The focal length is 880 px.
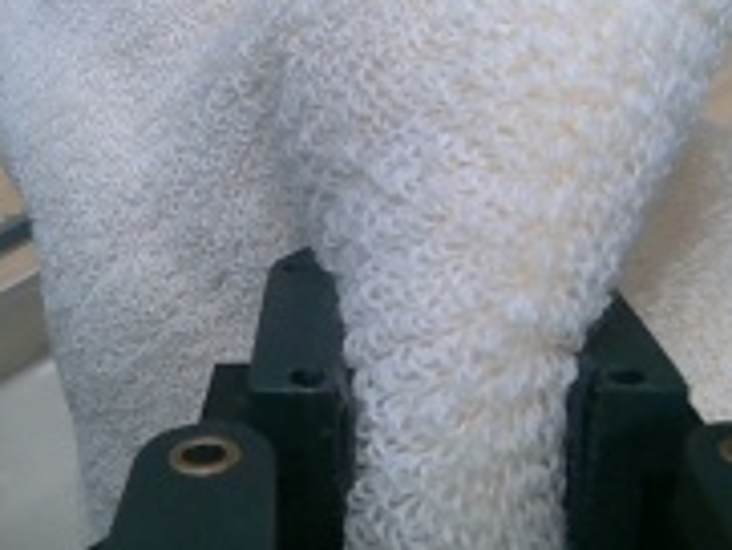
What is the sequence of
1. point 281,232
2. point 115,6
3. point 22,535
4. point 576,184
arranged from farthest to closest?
1. point 22,535
2. point 115,6
3. point 281,232
4. point 576,184

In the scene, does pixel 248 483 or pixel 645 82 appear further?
pixel 645 82

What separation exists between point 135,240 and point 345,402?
0.216 feet

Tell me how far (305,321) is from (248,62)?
47mm

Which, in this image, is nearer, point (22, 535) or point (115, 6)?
point (115, 6)

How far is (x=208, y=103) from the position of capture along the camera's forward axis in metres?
0.13

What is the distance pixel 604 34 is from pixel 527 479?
0.153 ft

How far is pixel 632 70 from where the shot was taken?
0.304 feet

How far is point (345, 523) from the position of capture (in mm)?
85

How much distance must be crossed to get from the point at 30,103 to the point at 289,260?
82mm

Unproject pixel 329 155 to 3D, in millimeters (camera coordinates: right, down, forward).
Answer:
(-4, -14, 100)

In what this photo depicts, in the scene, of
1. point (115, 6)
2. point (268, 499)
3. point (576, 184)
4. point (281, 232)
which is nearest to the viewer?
point (268, 499)

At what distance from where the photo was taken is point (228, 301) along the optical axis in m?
0.13

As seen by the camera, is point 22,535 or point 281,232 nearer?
point 281,232

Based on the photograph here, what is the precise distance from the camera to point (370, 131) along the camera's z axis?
0.316 ft

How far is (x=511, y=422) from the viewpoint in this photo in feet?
0.28

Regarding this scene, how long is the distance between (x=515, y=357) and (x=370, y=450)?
1.7 centimetres

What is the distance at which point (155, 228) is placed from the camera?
137 millimetres

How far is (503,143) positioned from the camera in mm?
91

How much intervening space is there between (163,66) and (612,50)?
0.258ft

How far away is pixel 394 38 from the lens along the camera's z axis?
0.10 meters

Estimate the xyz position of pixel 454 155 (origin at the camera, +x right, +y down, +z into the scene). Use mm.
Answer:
(9, -12, 92)

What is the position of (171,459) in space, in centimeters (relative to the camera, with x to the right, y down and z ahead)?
(-1.6, 1.5, 7.2)
